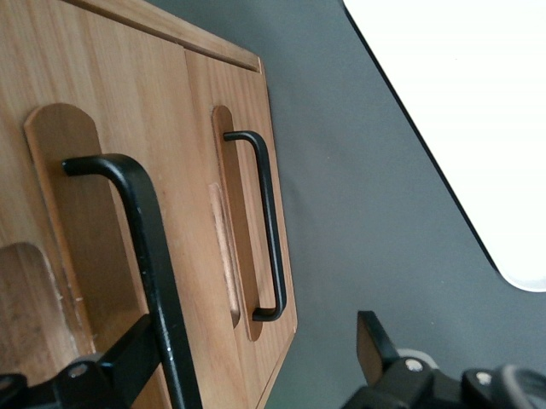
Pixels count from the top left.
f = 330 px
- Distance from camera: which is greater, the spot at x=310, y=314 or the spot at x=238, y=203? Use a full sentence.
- Of the spot at x=310, y=314 and the spot at x=238, y=203, the one farther from the camera is the spot at x=310, y=314.
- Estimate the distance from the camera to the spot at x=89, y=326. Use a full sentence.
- The distance from the camera to the spot at x=89, y=326 is 13.4 cm.
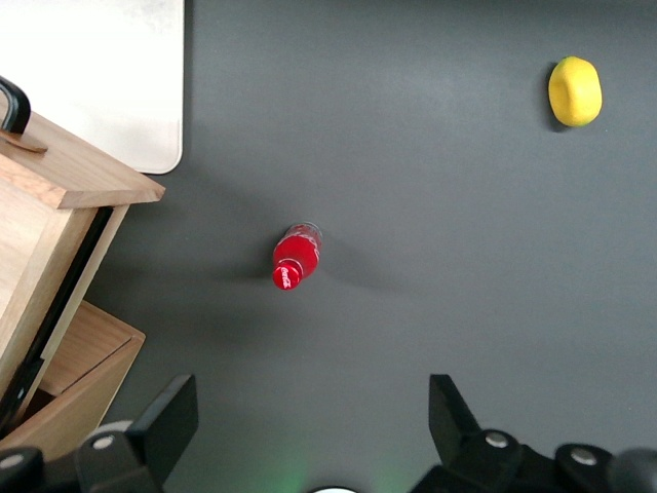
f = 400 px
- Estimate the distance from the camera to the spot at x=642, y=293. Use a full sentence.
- The distance from the camera to the spot at x=642, y=293 is 58.5 cm.
